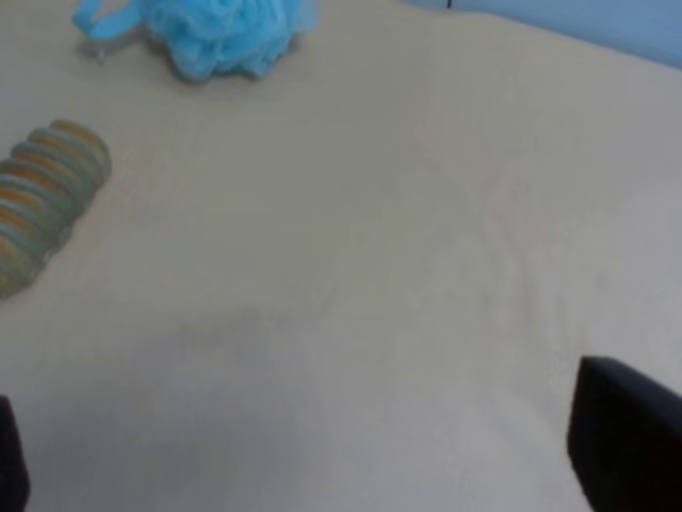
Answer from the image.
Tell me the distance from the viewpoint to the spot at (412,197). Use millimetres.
Around 478 millimetres.
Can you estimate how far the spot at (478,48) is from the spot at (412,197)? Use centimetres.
Around 18.6 centimetres.
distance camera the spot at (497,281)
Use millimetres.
Around 440 millimetres.
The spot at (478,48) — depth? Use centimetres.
Around 57.8 centimetres.
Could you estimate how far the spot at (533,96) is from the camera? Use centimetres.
Around 54.7 centimetres.
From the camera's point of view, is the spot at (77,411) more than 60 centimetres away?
No.
